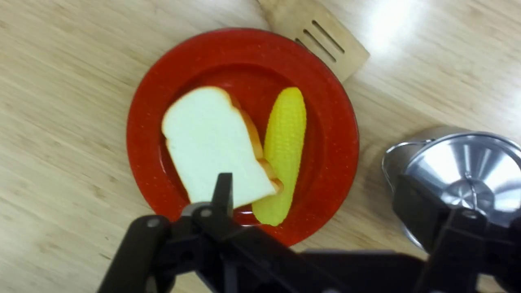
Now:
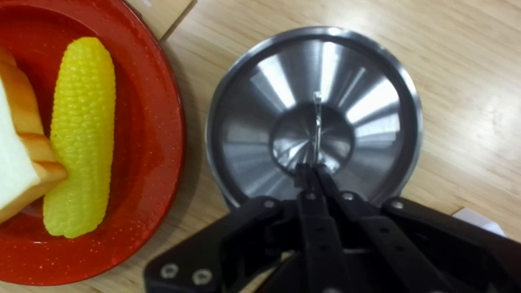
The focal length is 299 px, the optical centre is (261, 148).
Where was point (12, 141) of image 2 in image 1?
[255, 166]
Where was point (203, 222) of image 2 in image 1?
[356, 216]
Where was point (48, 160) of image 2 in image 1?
[273, 177]
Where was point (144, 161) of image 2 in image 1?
[319, 173]
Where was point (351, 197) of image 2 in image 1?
on the gripper
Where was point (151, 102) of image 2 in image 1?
[332, 133]
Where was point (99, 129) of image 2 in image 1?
[298, 153]
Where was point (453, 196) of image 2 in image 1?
out of view
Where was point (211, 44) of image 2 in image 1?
[380, 91]
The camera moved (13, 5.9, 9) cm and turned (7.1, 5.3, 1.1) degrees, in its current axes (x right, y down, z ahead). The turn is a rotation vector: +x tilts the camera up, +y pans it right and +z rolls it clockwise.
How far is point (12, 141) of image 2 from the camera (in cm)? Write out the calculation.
Match in image 1: (255, 166)
Lens distortion: small
Corrected for the turn = (255, 166) rotated by (-7.1, -5.3, -1.1) degrees = (228, 204)
Shift in x = 228 − 12 = 216 px
Pixels from centre = 228 − 261 = -33 px
Depth = (focal length × move right − pixels from centre × move ahead) / shift = (299 × 13 − (-33) × 9) / 216 = (3887 − (-297)) / 216 = 4184 / 216 = 19.4 cm
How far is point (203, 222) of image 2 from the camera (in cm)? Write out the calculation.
Match in image 1: (356, 216)
Lens distortion: small
Corrected for the turn = (356, 216) rotated by (-7.1, -5.3, -1.1) degrees = (331, 252)
Shift in x = 331 − 203 = 128 px
Pixels from centre = 331 − 261 = 70 px
Depth = (focal length × move right − pixels from centre × move ahead) / shift = (299 × 13 − 70 × 9) / 128 = (3887 − 630) / 128 = 3257 / 128 = 25.4 cm
